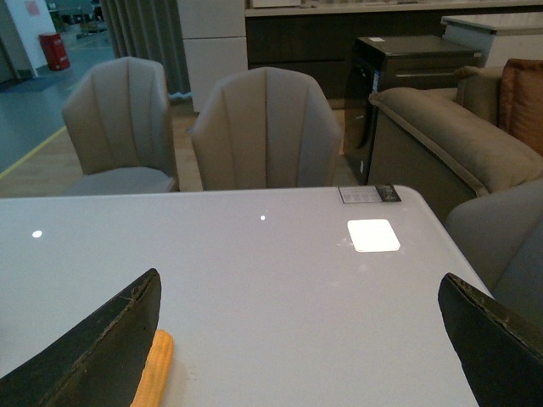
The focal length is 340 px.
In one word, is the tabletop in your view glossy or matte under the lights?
Glossy
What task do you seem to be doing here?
I seem to be moving my open gripper over a table, possibly to pick up the orange elongated object.
From the point at (507, 324), how far is the spot at (153, 373) in millimeters?
408
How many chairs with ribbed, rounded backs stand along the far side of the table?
Two chairs
